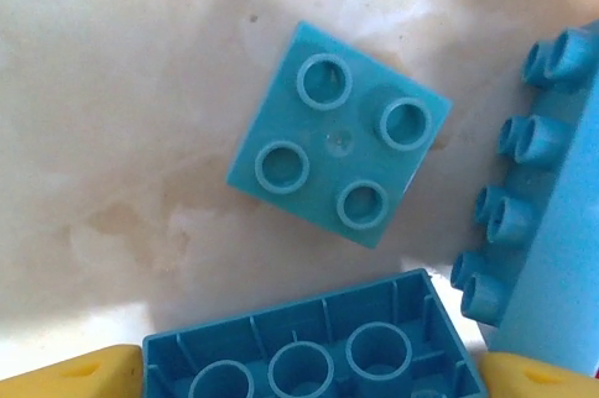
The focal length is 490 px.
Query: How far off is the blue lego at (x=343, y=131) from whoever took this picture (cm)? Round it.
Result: around 9 cm
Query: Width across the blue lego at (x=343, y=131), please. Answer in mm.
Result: around 30 mm
